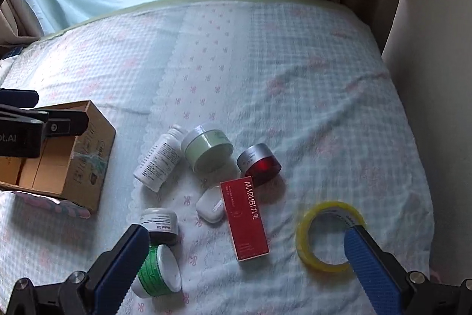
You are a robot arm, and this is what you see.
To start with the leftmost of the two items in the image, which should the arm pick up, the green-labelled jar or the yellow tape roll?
the green-labelled jar

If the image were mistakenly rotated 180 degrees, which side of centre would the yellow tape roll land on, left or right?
left

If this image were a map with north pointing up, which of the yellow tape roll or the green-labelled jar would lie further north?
the green-labelled jar

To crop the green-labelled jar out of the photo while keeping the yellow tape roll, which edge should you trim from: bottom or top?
top

